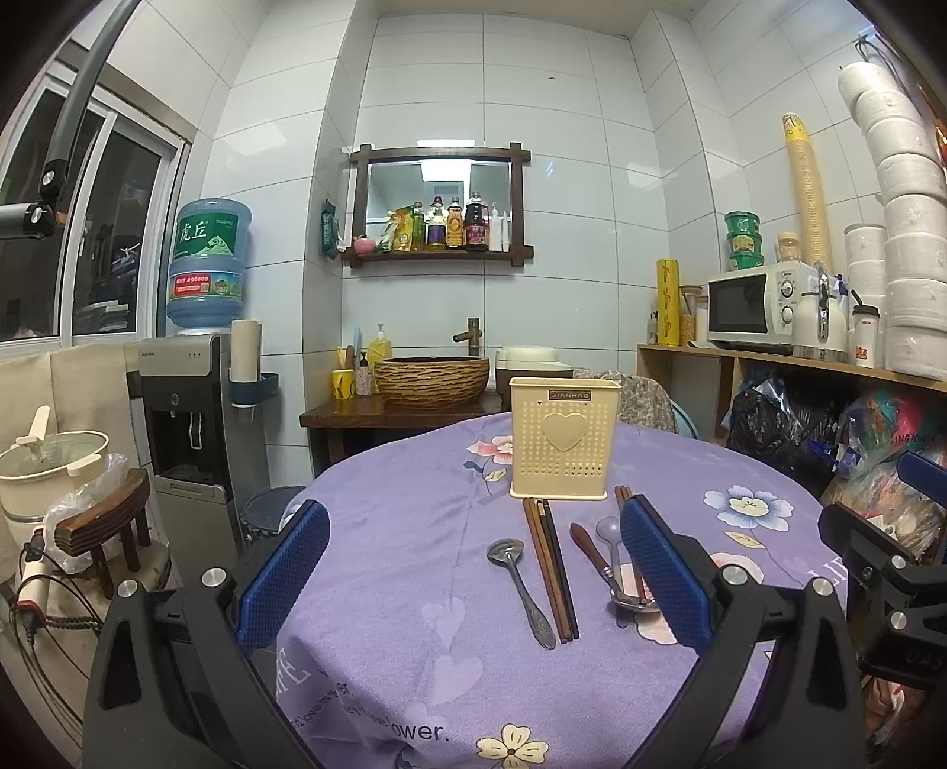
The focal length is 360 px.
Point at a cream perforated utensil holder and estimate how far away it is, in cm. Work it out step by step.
Position in the image: (563, 420)
Opposite edges: (513, 437), (612, 440)
Size in the image = √((612 − 513)² + (440 − 437)²) = 99 px
True size ≈ 12.8 cm
Distance from the camera = focal length × true size / size in the image = 360 × 12.8 / 99 = 46.5 cm
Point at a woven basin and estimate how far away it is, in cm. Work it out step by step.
Position in the image: (425, 383)
Opposite edges: (376, 382), (486, 382)
Size in the image = 486 − 376 = 110 px
True size ≈ 34.5 cm
Distance from the camera = focal length × true size / size in the image = 360 × 34.5 / 110 = 112.9 cm
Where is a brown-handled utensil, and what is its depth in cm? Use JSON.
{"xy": [629, 601], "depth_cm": 22.7}
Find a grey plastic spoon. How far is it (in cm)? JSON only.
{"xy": [504, 553], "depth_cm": 33.7}
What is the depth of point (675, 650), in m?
0.187
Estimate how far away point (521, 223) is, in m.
1.376
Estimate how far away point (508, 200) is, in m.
1.388
